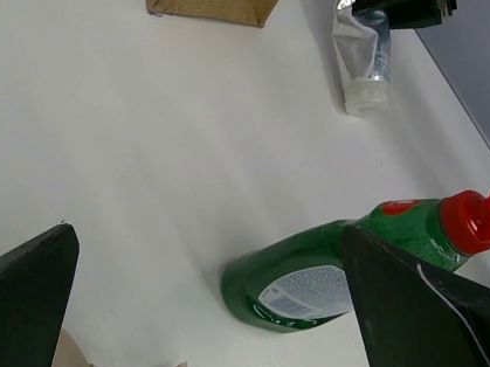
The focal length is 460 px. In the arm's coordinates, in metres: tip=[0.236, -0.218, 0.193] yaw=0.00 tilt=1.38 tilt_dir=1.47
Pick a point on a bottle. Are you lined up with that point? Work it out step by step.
Bottle: pixel (287, 288)
Going straight down, the gripper lands at: (80, 329)
Error right in the picture ≈ 0.110 m
Error up in the picture ≈ 0.024 m
Picture right, in the arm's axes = (cos(yaw), sin(yaw)) = (cos(0.00), sin(0.00)) = (1.000, 0.000)
Picture up, in the arm's axes = (-sin(yaw), cos(yaw)) = (0.000, 1.000)
Move = error right * picture right + error up * picture up = 0.110 * (1.000, 0.000) + 0.024 * (0.000, 1.000) = (0.110, 0.024) m
Target = tip + move = (0.236, -0.218) + (0.110, 0.024) = (0.346, -0.194) m
Distance to move = sqrt(0.110^2 + 0.024^2) = 0.113 m
Lined up (within 0.02 m)? 0.113 >= 0.02, so no
